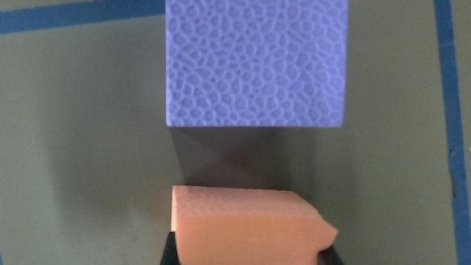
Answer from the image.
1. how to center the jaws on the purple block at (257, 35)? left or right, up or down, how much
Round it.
0 in to the right, 3 in up.
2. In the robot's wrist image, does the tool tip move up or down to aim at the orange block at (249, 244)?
Up.
